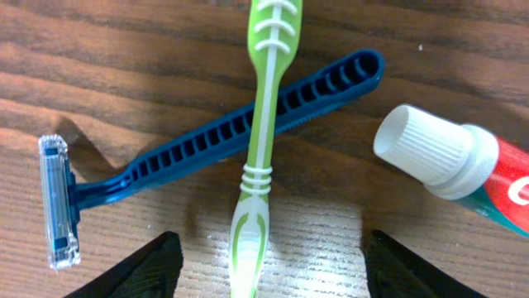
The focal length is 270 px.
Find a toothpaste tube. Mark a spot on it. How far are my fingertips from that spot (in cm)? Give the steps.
Where the fingertips would meet: pixel (264, 244), depth ≈ 9.5 cm
Toothpaste tube: pixel (471, 168), depth ≈ 6.6 cm
Forward = object depth - fingertip depth = 6.6 - 9.5 = -2.9 cm
Right of the fingertips ≈ 5.2 cm
Down from the fingertips ≈ -2.9 cm
Total distance = √(forward² + right² + down²) = √((-2.9)² + 5.2² + (-2.9)²) = 6.6 cm
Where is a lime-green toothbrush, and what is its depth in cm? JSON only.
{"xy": [274, 26], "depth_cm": 7.3}
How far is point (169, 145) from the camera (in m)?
0.09
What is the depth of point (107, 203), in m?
0.10
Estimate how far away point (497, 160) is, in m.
0.07
